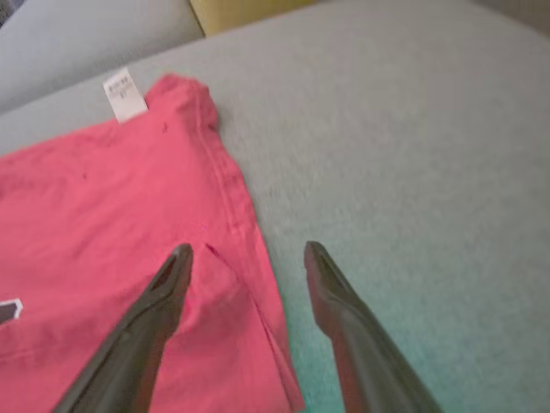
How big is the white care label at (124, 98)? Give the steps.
Real size ≈ 3.5 cm
Opposite edges: (113, 75), (133, 116)
Size in the image = sqrt((133 - 113)^2 + (116 - 75)^2) = 46 px
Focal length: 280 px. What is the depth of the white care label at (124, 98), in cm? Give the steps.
Depth = focal length * real size / size in the image = 280 * 3.5 / 46 = 21.3 cm
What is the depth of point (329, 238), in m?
0.151
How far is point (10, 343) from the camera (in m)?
0.147
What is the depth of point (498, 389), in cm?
10.7
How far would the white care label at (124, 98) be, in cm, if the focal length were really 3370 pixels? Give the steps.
Depth = focal length * real size / size in the image = 3370 * 3.5 / 46 = 256.4 cm
